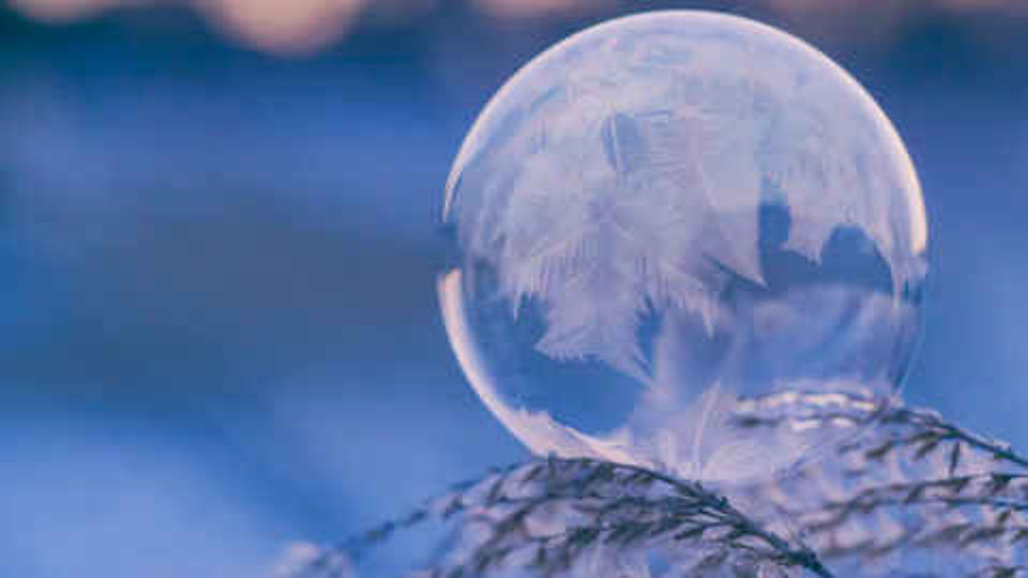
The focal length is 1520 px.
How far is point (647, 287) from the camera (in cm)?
18.3
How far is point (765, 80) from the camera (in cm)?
19.4
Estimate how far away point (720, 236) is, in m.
0.182
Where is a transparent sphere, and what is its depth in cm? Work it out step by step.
Pixel: (684, 251)
Edge pixels: (444, 213), (924, 285)
Span in the image = √((924 − 444)² + (285 − 213)²) = 485 px
Actual span ≈ 6.0 cm
Depth = focal length × actual span ÷ span in the image = 1520 × 6.0 ÷ 485 = 18.8 cm
